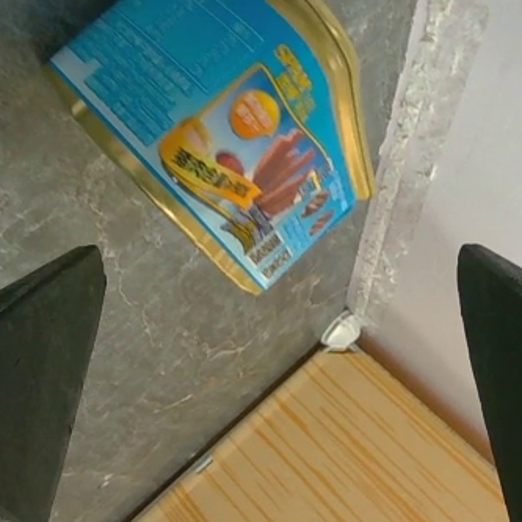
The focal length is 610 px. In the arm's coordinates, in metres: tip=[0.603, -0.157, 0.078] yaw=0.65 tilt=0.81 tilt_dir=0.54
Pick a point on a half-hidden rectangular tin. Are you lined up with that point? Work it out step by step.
Half-hidden rectangular tin: pixel (215, 83)
Spot straight below the gripper: (252, 237)
Offset right in the image: about 0.003 m
Offset up in the image: about 0.045 m
Image right, in the arm's axes = (cos(yaw), sin(yaw)) = (cos(0.65), sin(0.65)) = (0.796, 0.605)
Image up, in the arm's axes = (-sin(yaw), cos(yaw)) = (-0.605, 0.796)
Move = offset right * image right + offset up * image up = 0.003 * (0.796, 0.605) + 0.045 * (-0.605, 0.796) = (-0.025, 0.038) m
Goal = tip + move = (0.603, -0.157) + (-0.025, 0.038) = (0.578, -0.119) m
Length of the move = sqrt((-0.025)^2 + 0.038^2) = 0.045 m
Lined up (within 0.02 m)? 0.045 >= 0.02, so no
